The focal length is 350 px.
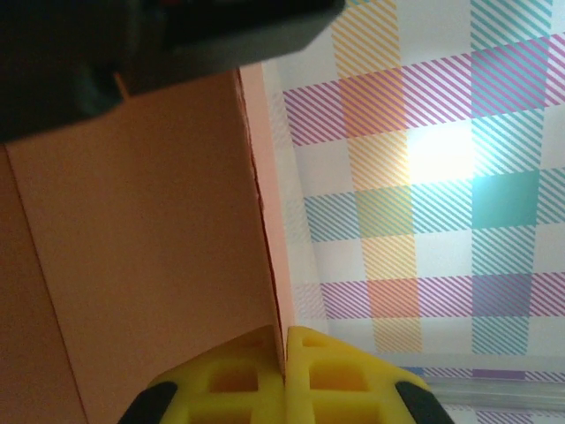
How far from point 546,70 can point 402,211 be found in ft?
0.86

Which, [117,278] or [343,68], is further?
[343,68]

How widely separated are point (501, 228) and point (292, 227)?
13.20 inches

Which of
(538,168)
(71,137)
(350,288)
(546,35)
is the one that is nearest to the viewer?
(71,137)

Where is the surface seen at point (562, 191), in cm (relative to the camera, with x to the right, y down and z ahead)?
(41.2, -3.2, 49.8)

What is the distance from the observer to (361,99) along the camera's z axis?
50.7 centimetres

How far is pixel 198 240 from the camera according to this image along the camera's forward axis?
109 millimetres

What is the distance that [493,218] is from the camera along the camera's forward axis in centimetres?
53.6

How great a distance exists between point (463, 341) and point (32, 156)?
72.6cm

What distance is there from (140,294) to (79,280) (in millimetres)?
20

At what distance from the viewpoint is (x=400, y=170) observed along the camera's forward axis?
53.7 cm

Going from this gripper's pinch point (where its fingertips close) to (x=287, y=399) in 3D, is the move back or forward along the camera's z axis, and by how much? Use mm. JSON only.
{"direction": "back", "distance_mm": 34}

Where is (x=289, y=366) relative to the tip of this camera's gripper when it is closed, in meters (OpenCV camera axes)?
(0.001, -0.005, -0.024)

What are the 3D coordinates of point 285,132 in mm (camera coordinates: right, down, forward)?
(10, -115, 491)

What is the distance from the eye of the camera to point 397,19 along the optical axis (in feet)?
1.50

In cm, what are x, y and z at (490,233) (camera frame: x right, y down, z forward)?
(33.7, 3.2, 54.6)

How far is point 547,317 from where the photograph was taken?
58.3 cm

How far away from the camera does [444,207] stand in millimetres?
546

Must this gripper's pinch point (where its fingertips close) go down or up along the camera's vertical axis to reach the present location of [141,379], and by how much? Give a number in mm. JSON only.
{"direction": "down", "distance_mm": 24}

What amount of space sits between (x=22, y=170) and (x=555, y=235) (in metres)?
0.66

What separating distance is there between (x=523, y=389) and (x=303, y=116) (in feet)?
2.08

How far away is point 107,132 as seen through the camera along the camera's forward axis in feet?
0.34

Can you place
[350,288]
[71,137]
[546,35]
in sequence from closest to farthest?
1. [71,137]
2. [546,35]
3. [350,288]

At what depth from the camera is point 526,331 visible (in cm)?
60.2

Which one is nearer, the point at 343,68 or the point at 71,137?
the point at 71,137

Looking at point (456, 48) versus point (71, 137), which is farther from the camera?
point (456, 48)

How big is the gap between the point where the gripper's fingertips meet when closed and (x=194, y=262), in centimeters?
3.9
